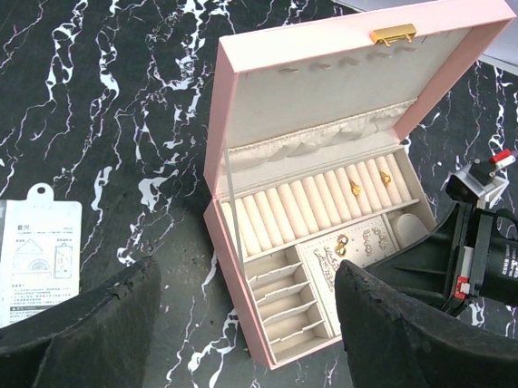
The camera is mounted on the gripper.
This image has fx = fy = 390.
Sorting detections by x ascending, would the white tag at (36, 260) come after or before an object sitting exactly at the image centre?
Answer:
Before.
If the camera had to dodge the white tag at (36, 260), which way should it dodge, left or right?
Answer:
Right.
